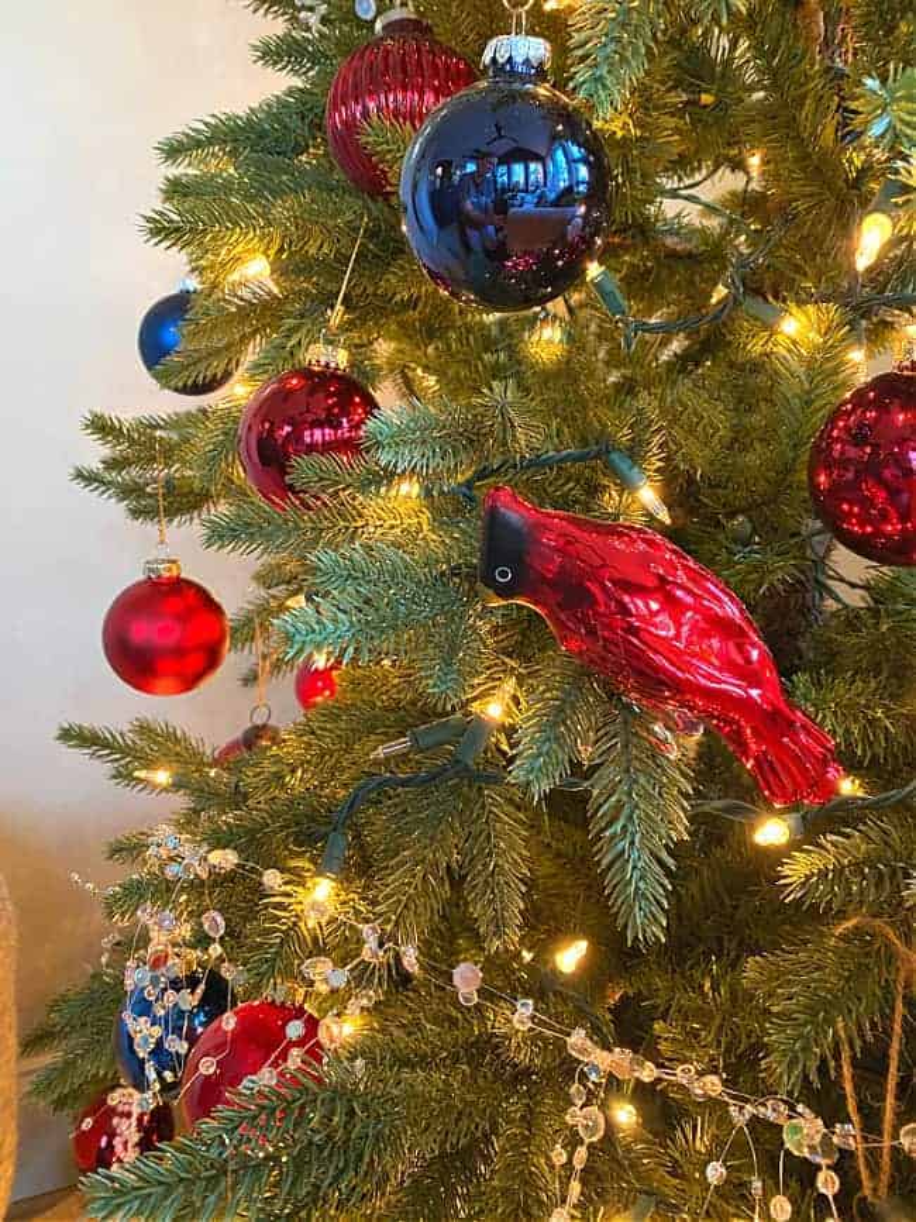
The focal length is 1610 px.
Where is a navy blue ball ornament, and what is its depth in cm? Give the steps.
Pixel: (508, 185)
Opposite edges: (496, 312), (516, 35)
Size in pixels = √((516 - 496)² + (312 - 35)²) = 278 px
Physical size ≈ 8.7 cm
Distance = focal length × physical size / size in pixels = 1610 × 8.7 / 278 = 50.4 cm
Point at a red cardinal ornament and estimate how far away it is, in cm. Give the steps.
Pixel: (658, 634)
Opposite edges: (486, 499), (839, 775)
Size in pixels = √((839 - 486)² + (775 - 499)²) = 448 px
Physical size ≈ 13.9 cm
Distance = focal length × physical size / size in pixels = 1610 × 13.9 / 448 = 50.0 cm
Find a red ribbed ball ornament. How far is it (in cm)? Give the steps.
Pixel: (389, 90)
Opposite edges: (338, 165), (430, 28)
Size in pixels = √((430 - 338)² + (165 - 28)²) = 165 px
Physical size ≈ 6.7 cm
Distance = focal length × physical size / size in pixels = 1610 × 6.7 / 165 = 65.4 cm
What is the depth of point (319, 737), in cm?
63.7
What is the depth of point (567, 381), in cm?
61.1
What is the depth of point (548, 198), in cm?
49.8
